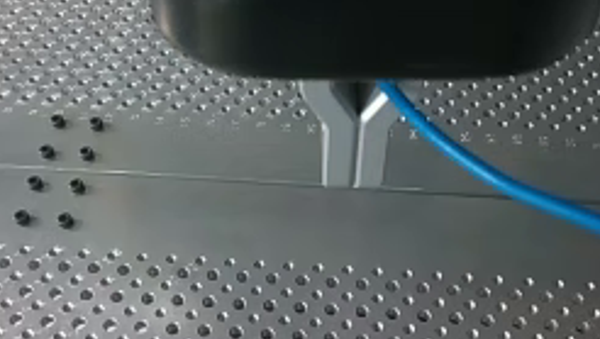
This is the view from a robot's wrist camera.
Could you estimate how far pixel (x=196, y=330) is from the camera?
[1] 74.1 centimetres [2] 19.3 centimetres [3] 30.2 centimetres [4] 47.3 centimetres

[4]

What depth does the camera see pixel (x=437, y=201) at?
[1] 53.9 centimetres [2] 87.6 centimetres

[1]

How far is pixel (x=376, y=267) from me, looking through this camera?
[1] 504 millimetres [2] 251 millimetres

[1]

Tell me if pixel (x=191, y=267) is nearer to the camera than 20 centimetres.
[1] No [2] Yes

[1]

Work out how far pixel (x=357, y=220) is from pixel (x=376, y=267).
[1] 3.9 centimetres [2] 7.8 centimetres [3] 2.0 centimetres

[1]

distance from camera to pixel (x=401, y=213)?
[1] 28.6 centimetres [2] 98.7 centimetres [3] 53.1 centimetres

[3]

